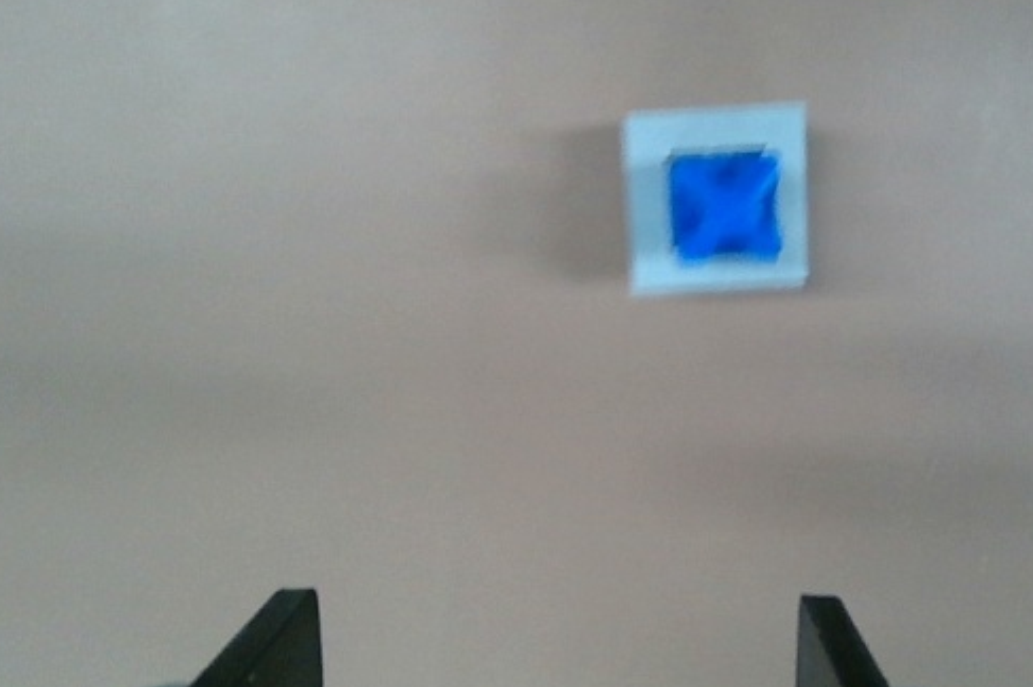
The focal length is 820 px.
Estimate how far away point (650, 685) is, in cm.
55.7
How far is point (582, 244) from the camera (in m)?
0.503
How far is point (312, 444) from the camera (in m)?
0.526
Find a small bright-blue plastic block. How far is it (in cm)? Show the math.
Pixel: (722, 189)
Opposite edges: (672, 208), (775, 205)
Apparent size = √((775 - 672)² + (208 - 205)²) = 103 px
Actual size ≈ 5.2 cm
Depth = focal length × actual size / apparent size = 820 × 5.2 / 103 = 41.4 cm
